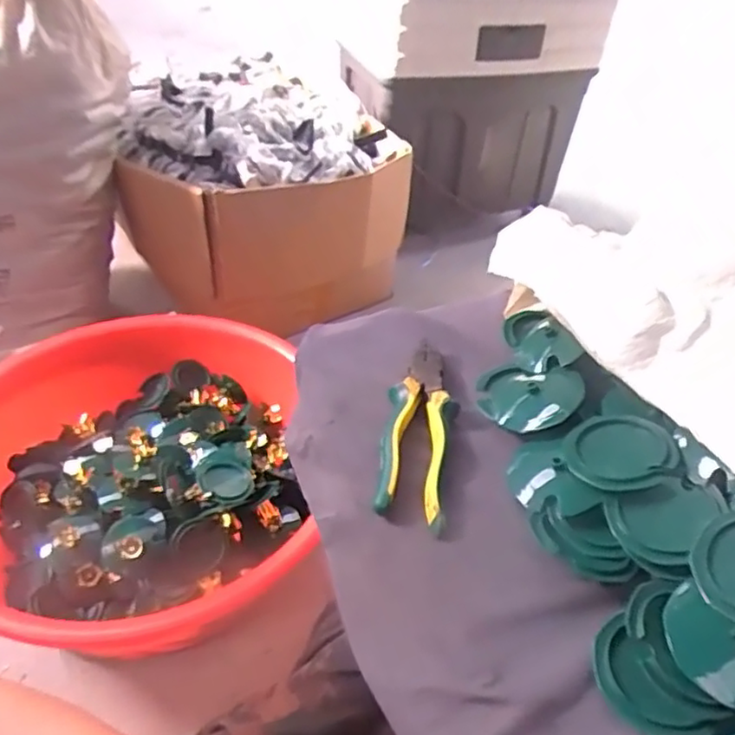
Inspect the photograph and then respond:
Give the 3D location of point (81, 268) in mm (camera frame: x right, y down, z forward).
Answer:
(-531, -184, 1173)

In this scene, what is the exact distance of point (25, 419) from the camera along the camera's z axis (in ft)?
3.297

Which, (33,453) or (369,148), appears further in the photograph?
(369,148)

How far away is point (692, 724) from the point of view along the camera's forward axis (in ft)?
1.161

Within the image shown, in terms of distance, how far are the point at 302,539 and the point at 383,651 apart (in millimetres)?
385

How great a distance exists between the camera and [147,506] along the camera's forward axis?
860 mm

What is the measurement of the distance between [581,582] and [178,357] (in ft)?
2.750

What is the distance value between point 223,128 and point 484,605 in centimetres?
97.9

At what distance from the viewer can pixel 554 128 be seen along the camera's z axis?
5.409 ft

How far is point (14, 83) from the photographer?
2.964 feet

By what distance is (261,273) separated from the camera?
4.065ft

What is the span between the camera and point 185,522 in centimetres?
85.2

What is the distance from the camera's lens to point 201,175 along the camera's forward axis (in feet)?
3.828

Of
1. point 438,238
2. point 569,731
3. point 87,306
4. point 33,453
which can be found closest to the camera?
point 569,731

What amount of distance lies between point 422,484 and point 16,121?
2.743ft

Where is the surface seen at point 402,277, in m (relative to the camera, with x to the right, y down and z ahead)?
(0.093, -0.239, 1.683)

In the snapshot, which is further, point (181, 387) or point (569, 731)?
point (181, 387)

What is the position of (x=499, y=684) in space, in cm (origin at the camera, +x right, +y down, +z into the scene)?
(7.9, 19.0, 37.9)

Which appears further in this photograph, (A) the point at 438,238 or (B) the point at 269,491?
(A) the point at 438,238

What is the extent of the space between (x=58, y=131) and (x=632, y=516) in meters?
0.996

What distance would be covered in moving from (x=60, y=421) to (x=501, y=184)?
129.5cm

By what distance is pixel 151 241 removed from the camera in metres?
1.271

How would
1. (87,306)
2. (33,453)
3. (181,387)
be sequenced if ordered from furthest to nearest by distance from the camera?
1. (87,306)
2. (181,387)
3. (33,453)
